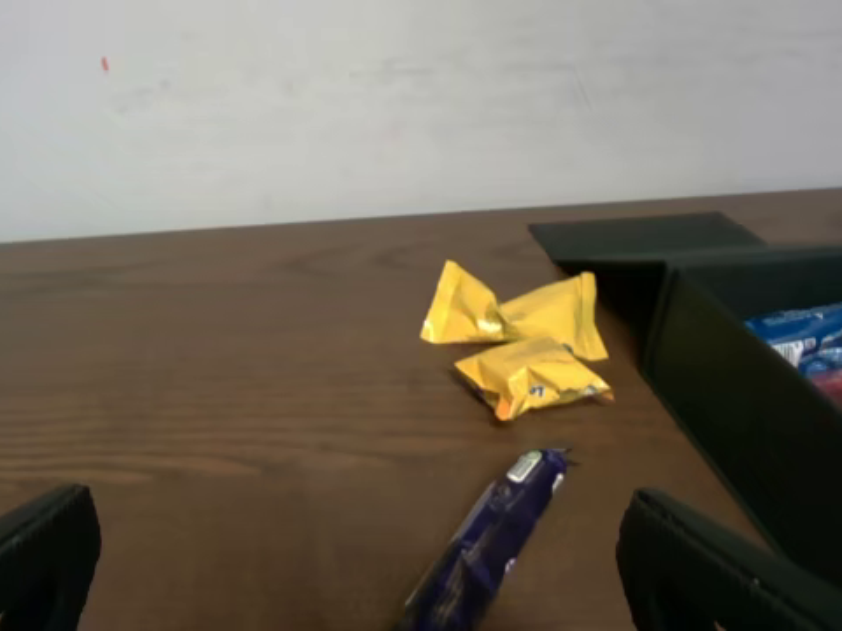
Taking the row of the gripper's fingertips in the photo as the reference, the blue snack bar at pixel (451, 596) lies below it.
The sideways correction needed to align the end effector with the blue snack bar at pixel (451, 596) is 0.040 meters to the right.
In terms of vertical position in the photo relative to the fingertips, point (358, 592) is further down.
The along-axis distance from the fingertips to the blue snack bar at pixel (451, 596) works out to 0.085 meters.
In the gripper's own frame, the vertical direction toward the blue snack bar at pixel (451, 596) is down.
